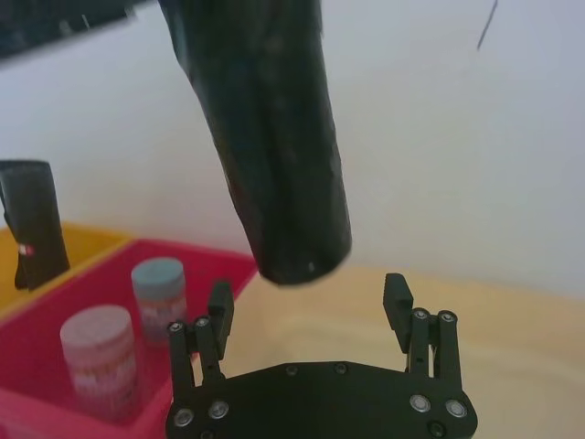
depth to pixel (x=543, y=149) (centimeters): 32.1
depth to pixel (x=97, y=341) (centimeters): 25.9
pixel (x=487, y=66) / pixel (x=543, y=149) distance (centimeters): 9.1
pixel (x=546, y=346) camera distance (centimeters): 35.5
